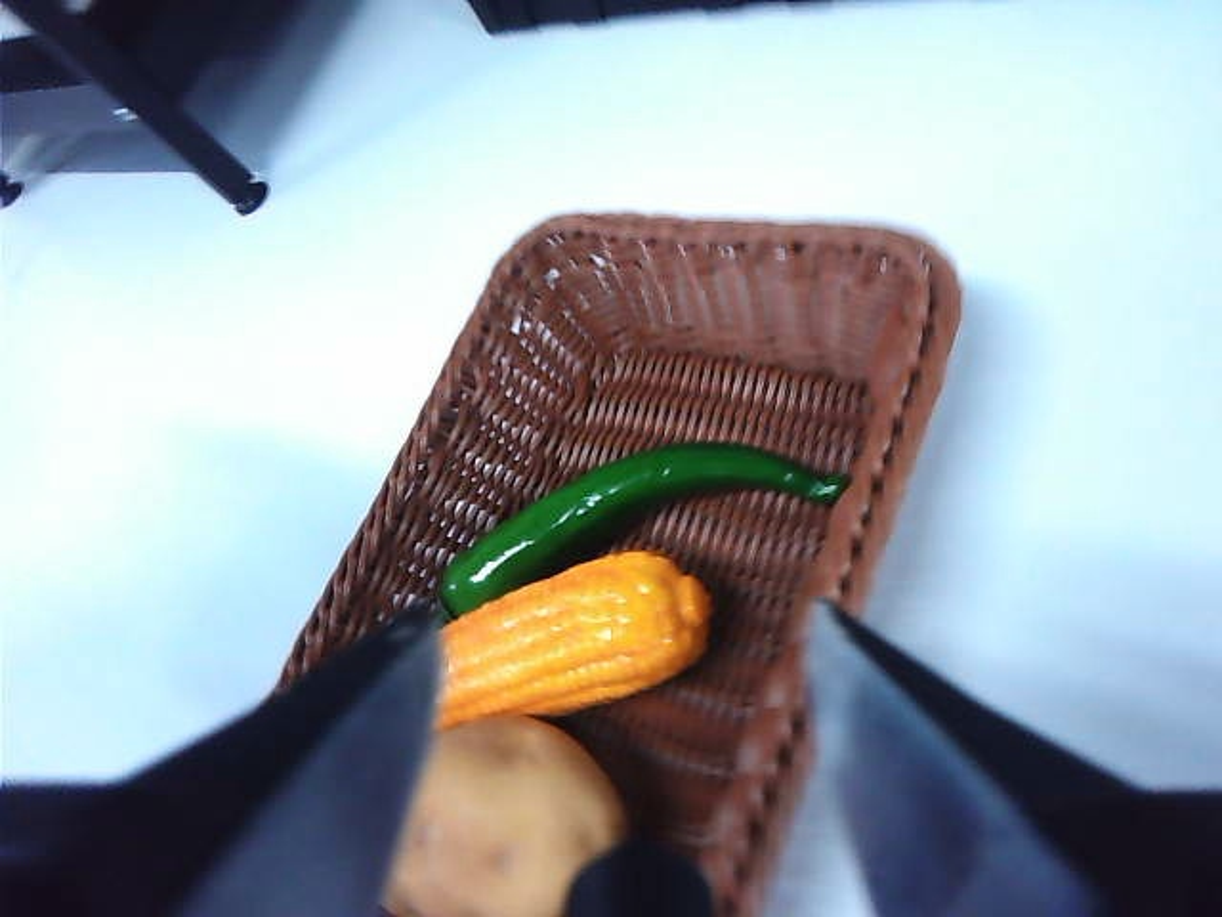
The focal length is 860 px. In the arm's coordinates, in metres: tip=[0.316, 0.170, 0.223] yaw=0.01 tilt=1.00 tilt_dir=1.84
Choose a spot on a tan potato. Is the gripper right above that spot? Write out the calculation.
Tan potato: pixel (516, 807)
Where the gripper would land: (848, 862)
Gap right in the picture ≈ 0.007 m (measured parallel to the ground, though from here the point appears left of the landing spot)
Gap up in the picture ≈ -0.028 m (measured parallel to the ground, though from here the point appears above the landing spot)
Picture right, in the arm's axes = (cos(yaw), sin(yaw)) = (cos(0.01), sin(0.01)) = (1.000, 0.010)
Picture up, in the arm's axes = (-sin(yaw), cos(yaw)) = (-0.010, 1.000)
Move = gap right × picture right + gap up × picture up = 0.007 × (1.000, 0.010) + (-0.028) × (-0.010, 1.000) = (0.007, -0.028) m
New position = tip + move = (0.316, 0.170) + (0.007, -0.028) = (0.323, 0.142) m
Length of the move = √(0.007² + (-0.028)²) = 0.029 m
Lined up (within 0.02 m)? 0.029 ≥ 0.02, so no
